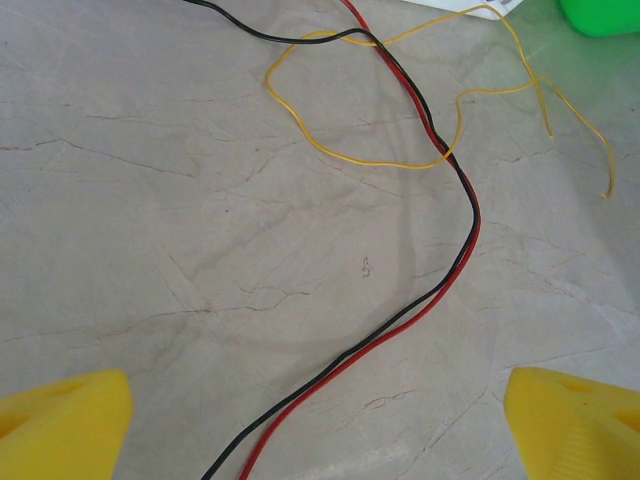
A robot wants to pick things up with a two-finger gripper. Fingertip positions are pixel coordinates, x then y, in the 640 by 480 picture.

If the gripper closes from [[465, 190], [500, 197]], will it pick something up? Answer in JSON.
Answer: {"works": false, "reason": "finger_hits_object"}

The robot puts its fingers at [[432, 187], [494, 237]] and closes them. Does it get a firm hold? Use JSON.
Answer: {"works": true}

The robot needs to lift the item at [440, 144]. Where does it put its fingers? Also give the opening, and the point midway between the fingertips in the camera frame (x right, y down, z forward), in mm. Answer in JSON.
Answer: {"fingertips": [[445, 200], [482, 207]], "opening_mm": 31, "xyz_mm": [98, -24, 254]}

